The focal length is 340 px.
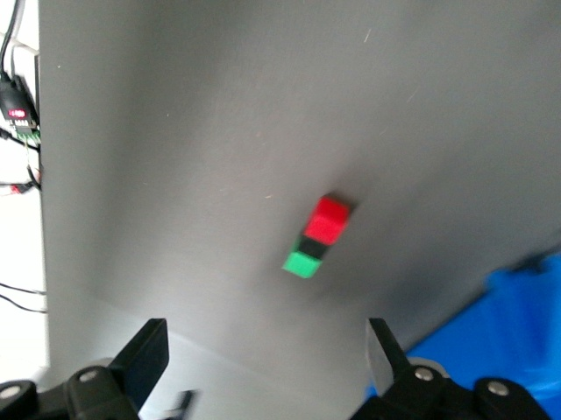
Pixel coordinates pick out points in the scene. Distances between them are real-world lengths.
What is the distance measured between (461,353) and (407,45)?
0.362 metres

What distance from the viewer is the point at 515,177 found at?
1.125 ft

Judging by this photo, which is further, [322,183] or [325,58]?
[322,183]

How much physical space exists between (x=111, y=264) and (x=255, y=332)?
0.889 feet

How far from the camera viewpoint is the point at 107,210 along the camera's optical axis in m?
0.489

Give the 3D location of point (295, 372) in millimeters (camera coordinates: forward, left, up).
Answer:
(652, -25, -312)

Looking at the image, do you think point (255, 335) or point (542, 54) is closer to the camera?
point (542, 54)

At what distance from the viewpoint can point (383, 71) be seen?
310 mm

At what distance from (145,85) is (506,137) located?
0.370 meters

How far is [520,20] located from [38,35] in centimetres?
45.6

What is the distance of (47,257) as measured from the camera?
0.590m

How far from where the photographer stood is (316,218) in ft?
1.228

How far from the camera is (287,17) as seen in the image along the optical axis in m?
0.299

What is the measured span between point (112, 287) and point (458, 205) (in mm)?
567

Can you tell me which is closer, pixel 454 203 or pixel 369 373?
pixel 454 203

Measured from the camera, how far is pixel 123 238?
0.518 meters

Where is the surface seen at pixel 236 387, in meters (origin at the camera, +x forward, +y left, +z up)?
(0.737, 0.102, -0.385)

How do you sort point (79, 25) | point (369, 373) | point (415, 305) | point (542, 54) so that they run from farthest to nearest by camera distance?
point (369, 373), point (415, 305), point (79, 25), point (542, 54)

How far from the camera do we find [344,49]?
1.003 feet

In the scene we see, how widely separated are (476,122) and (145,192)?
39.6 centimetres

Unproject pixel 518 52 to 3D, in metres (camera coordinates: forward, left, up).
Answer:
(0.280, -0.197, 0.133)

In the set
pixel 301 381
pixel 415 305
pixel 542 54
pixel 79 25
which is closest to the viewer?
pixel 542 54

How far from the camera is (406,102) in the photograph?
0.322 metres
